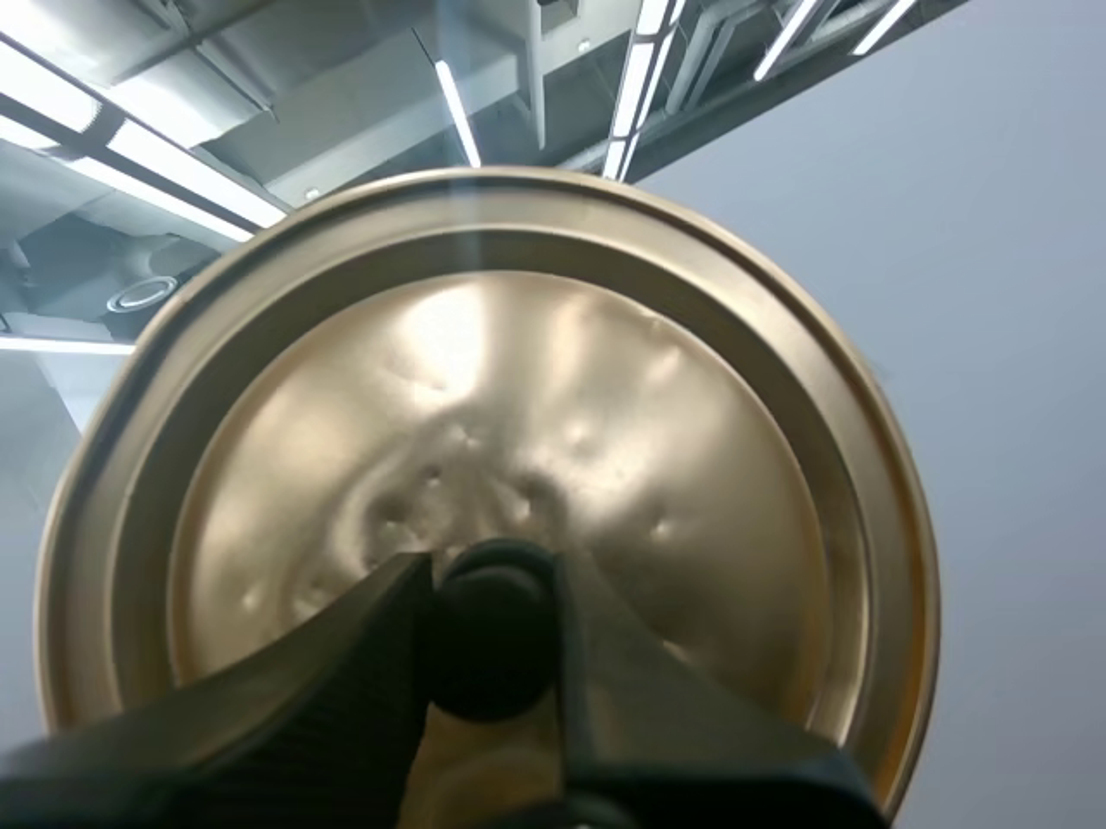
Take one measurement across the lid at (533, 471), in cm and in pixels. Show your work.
Physical span ≈ 17.2 cm
Endpoints: (94, 427), (925, 511)
Apparent span = √((925 - 94)² + (511 - 427)²) = 835 px
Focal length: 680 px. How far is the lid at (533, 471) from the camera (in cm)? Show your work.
Distance from the camera = focal length × physical span / apparent span = 680 × 17.2 / 835 = 14.0 cm
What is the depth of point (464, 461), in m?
0.144
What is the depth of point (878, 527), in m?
0.138
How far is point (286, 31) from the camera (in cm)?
205.9
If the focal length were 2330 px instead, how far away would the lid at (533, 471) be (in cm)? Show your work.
Distance from the camera = focal length × physical span / apparent span = 2330 × 17.2 / 835 = 48.0 cm
